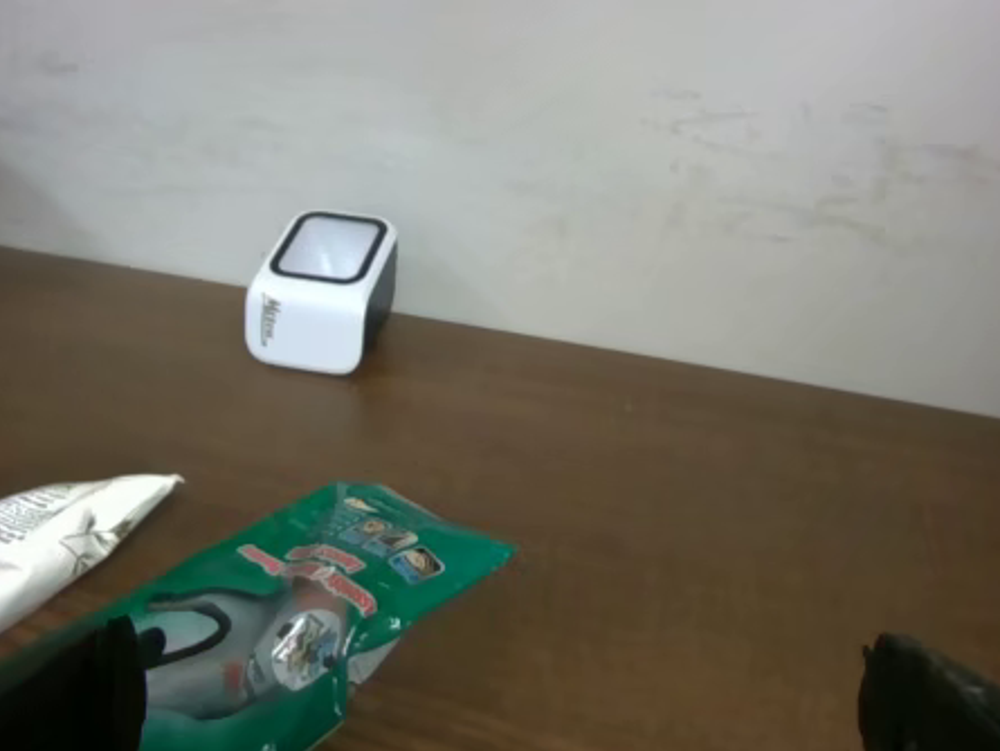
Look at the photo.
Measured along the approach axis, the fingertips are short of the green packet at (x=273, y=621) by 155 mm.
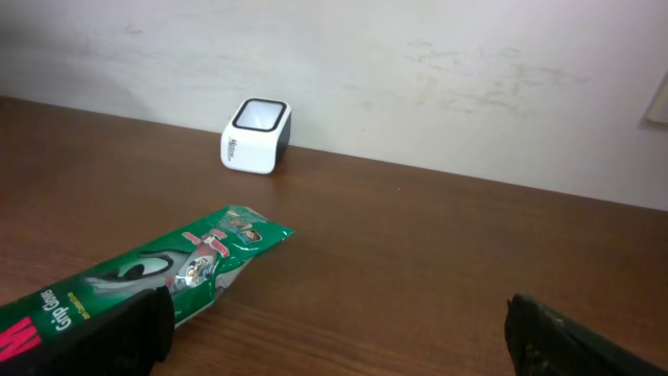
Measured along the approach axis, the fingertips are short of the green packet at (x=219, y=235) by 201 mm.
